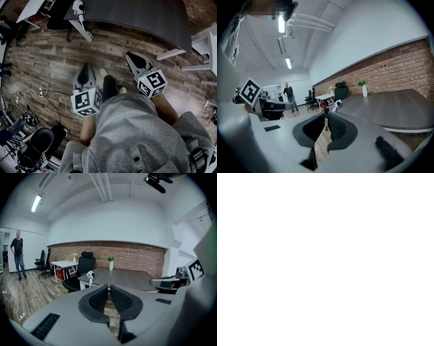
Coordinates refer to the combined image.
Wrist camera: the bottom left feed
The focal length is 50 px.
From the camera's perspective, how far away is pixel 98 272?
880mm

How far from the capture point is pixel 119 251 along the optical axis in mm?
1266

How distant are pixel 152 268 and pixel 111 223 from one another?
5.281ft

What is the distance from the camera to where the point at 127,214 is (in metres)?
1.02

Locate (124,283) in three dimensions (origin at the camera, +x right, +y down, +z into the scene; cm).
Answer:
(19.5, 29.7, 57.0)

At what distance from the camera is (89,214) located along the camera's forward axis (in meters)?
1.22

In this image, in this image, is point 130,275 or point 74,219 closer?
point 130,275

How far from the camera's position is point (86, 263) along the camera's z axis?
4.117 ft

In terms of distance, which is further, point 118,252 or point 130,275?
point 118,252

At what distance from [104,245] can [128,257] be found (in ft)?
2.27

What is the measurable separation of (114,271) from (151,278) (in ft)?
2.37

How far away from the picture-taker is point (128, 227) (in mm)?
1051

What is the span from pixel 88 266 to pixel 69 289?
65.9 centimetres

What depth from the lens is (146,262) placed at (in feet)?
3.75

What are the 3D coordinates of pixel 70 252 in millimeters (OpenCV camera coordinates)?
(-1374, -253, 1597)

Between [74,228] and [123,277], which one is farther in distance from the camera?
[74,228]

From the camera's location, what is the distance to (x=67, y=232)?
4.666 feet
